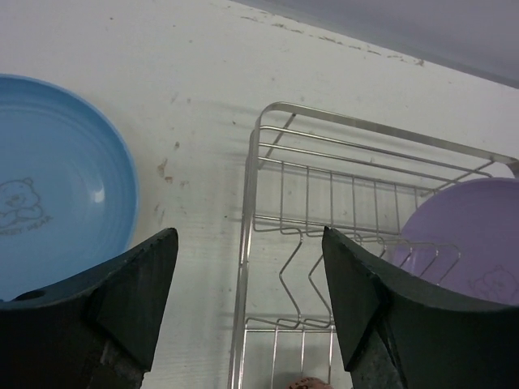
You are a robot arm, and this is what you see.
### Starting from the centre of the picture, which direction leads away from the light-blue plate seen at (69, 186), right or left?
Options: right | left
right

### Between saying the light-blue plate seen at (69, 186) is on the photo's right and saying it is on the photo's left, which is accurate, the first or the second?
Options: the first | the second
the second

